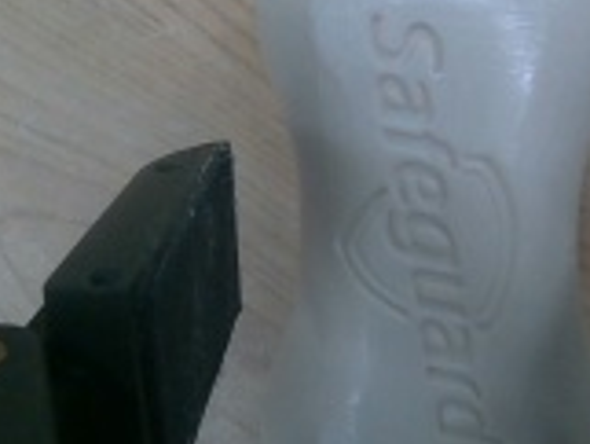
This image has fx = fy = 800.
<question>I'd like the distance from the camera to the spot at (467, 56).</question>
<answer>Roughly 0.079 m.</answer>
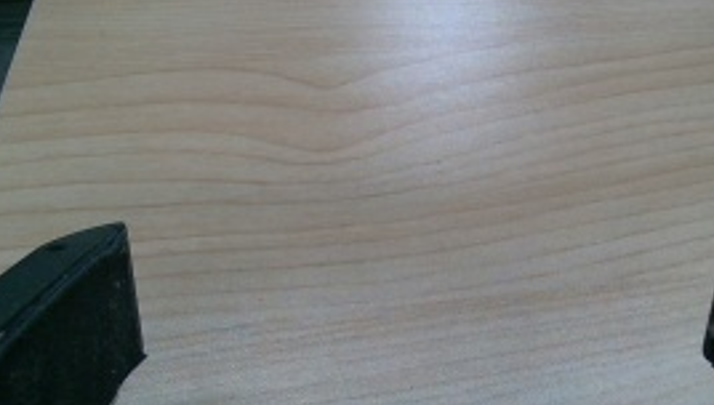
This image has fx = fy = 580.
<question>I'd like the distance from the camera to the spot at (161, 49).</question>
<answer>Roughly 0.201 m.</answer>
